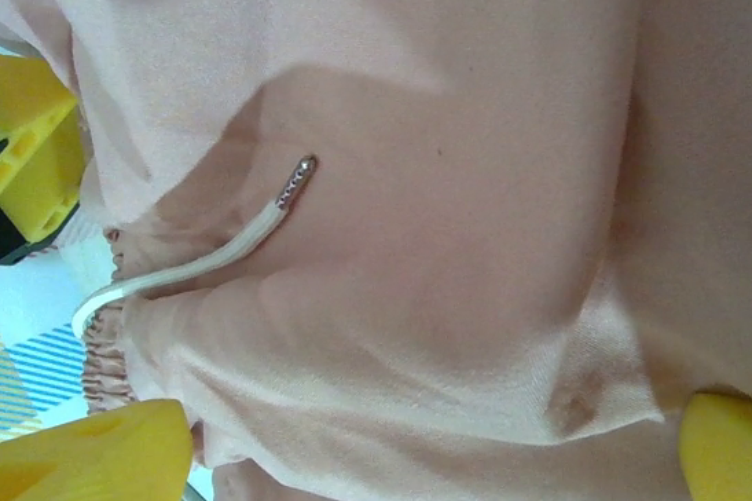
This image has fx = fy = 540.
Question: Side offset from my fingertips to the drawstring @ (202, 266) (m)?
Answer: 0.060 left

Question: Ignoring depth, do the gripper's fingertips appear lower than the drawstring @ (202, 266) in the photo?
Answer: yes

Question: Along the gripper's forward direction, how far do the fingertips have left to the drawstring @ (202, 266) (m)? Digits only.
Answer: 0.052

